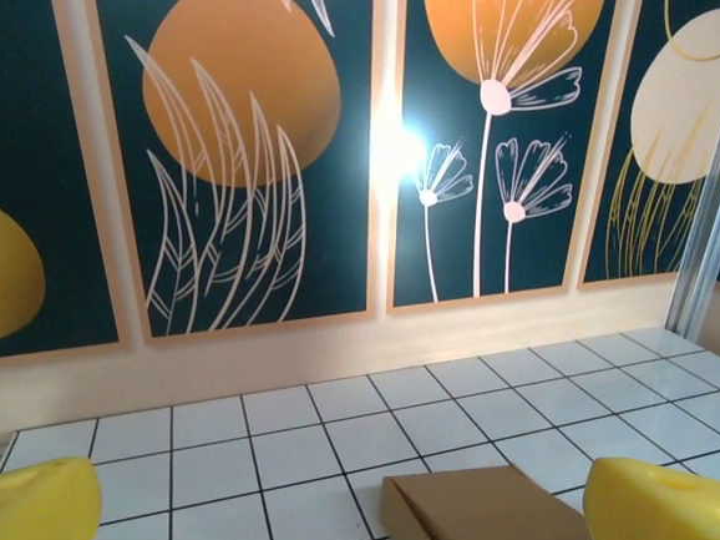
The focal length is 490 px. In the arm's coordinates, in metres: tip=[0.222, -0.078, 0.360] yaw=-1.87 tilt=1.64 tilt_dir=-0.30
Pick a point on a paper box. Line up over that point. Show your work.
Paper box: at (498, 524)
Spot straight below the gripper: below the picture
Offset right in the picture: about 0.145 m
Offset up in the picture: about 0.257 m
Picture right, in the arm's axes = (cos(yaw), sin(yaw)) = (cos(-1.87), sin(-1.87)) = (-0.295, -0.956)
Picture up, in the arm's axes = (-sin(yaw), cos(yaw)) = (0.956, -0.295)
Move = offset right * picture right + offset up * picture up = 0.145 * (-0.295, -0.956) + 0.257 * (0.956, -0.295) = (0.203, -0.214) m
New position = tip + move = (0.222, -0.078) + (0.203, -0.214) = (0.425, -0.292) m
Distance to move = sqrt(0.203^2 + (-0.214)^2) = 0.295 m
Already lined up (within 0.02 m)? 0.295 >= 0.02, so no
